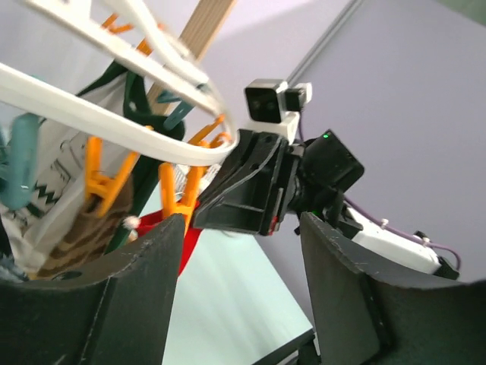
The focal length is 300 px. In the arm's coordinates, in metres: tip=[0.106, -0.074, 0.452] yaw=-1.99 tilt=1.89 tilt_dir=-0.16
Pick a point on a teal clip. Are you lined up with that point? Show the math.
Teal clip: pixel (183, 109)
Spot straight below the gripper: below the image
Error right in the image ≈ -0.056 m
Error up in the image ≈ 0.229 m
Image right, in the arm's axes = (cos(yaw), sin(yaw)) = (cos(-1.99), sin(-1.99)) = (-0.407, -0.913)
Image up, in the arm's axes = (-sin(yaw), cos(yaw)) = (0.913, -0.407)
Move = error right × image right + error up × image up = -0.056 × (-0.407, -0.913) + 0.229 × (0.913, -0.407) = (0.232, -0.042) m
New position = tip + move = (0.106, -0.074) + (0.232, -0.042) = (0.338, -0.116) m
Distance to move = √(0.232² + (-0.042)²) = 0.236 m
Lined up (within 0.02 m)? 0.236 ≥ 0.02, so no
